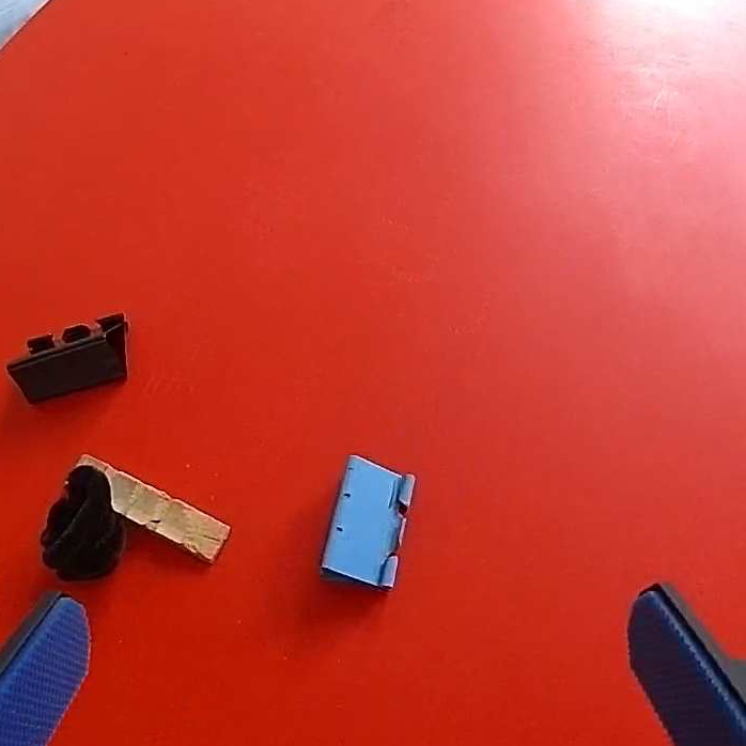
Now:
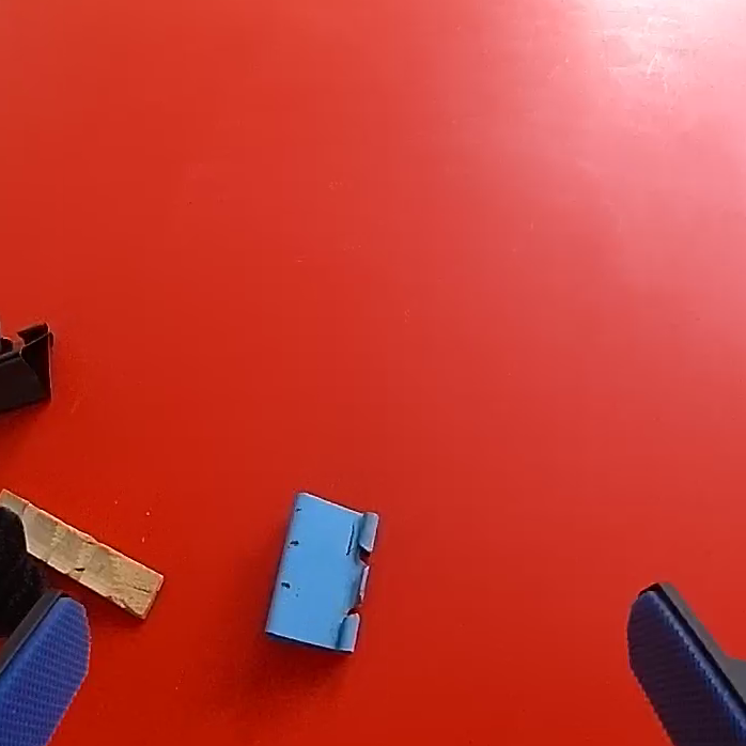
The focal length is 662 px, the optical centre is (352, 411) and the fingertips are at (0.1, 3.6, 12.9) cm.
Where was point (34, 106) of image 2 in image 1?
[95, 119]
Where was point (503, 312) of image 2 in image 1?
[522, 315]
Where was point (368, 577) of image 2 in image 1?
[406, 527]
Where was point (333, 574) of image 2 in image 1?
[378, 523]
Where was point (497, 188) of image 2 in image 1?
[518, 209]
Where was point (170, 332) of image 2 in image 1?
[235, 323]
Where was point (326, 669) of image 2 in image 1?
[369, 604]
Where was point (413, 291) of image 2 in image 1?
[445, 294]
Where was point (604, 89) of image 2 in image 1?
[615, 122]
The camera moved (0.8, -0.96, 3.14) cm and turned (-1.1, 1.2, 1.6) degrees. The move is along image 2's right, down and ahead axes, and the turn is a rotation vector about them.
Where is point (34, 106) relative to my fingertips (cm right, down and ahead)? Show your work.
In image 1: (95, 119)
Lens distortion: too large to triangulate
Depth ~ 25.9 cm
Right of the camera ~ -14.9 cm
Down from the camera ~ -14.3 cm
Offset = (right, down, depth) - fingertips = (-14.9, -14.3, 25.9) - (0.1, 3.6, 12.9) = (-15.0, -17.9, 13.0) cm
Between the fingers? no
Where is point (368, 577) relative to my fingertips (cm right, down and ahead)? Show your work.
In image 1: (406, 527)
Lens distortion: small
Corrected for the turn = (406, 527) rotated by (1.1, -1.2, -1.6) degrees = (395, 512)
Disparity in y = 512 - 577 = -65 px
Pixels from centre = 512 - 411 = 101 px
Depth = (focal length * move down - pixels from centre * move ahead) / disparity = (662 * (-0.96) - 101 * 3.14) / (-65) = (-635.52 - 317.14) / (-65) = -952.66 / (-65) = 14.7 cm
Right of the camera = (x - centre x) * depth / focal length = (368 - 352) * 14.7 / 662 = 0.4 cm
Down from the camera = (y - centre y) * depth / focal length = (577 - 411) * 14.7 / 662 = 3.7 cm
Offset = (right, down, depth) - fingertips = (0.4, 3.7, 14.7) - (0.1, 3.6, 12.9) = (0.3, 0.1, 1.8) cm
Between the fingers? no
